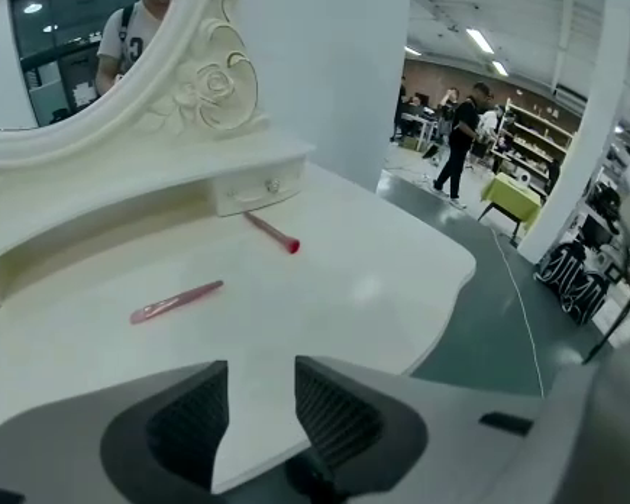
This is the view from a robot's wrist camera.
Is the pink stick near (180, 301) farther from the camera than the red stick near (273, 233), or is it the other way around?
the red stick
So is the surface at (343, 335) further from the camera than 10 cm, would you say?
yes
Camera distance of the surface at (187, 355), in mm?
163 mm
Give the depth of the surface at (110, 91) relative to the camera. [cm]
17.6 cm
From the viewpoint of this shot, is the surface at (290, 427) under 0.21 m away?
yes
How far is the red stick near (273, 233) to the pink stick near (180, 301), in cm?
15.4 cm
